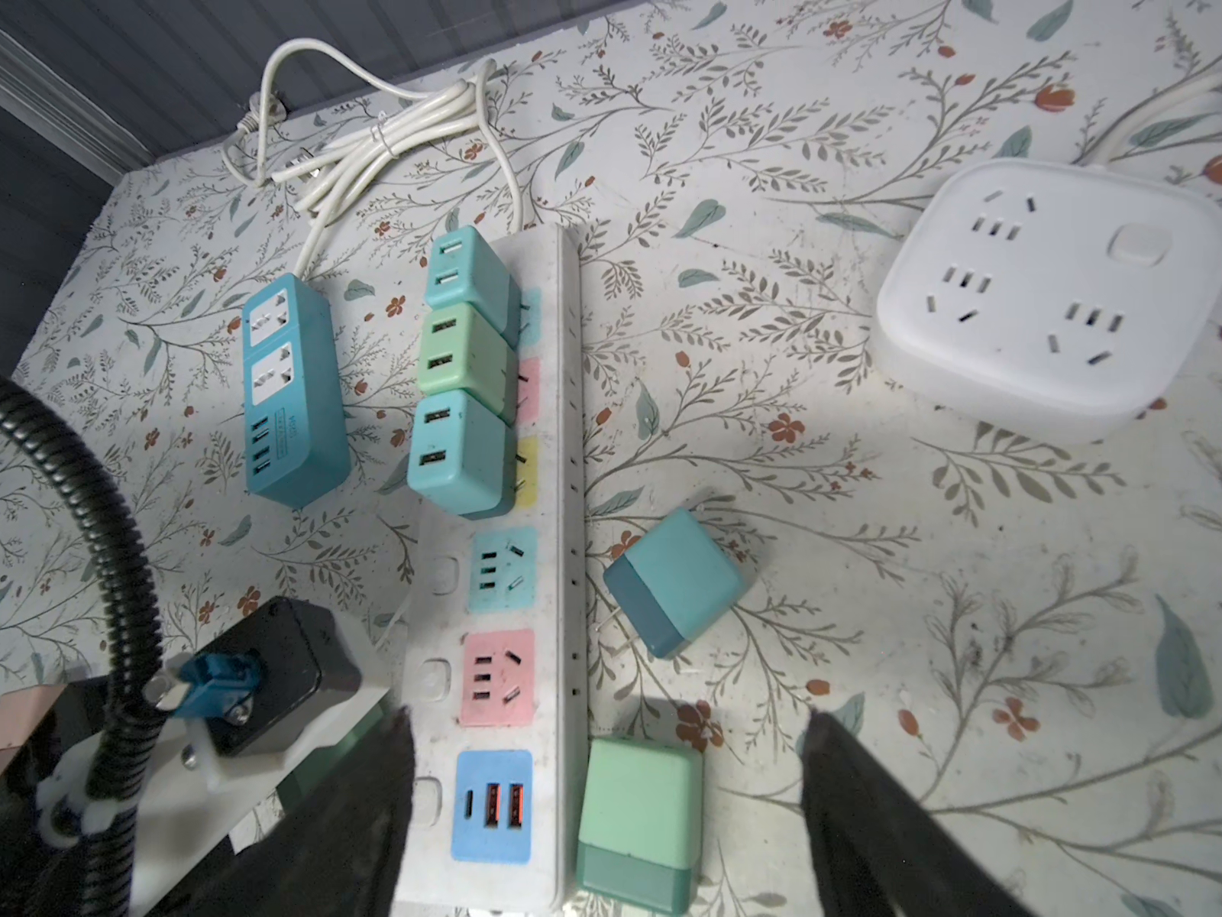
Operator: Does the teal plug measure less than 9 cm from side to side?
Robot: Yes.
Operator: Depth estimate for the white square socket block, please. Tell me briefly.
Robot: Approximately 19.1 cm.
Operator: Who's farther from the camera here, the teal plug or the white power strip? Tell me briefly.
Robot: The white power strip, by depth.
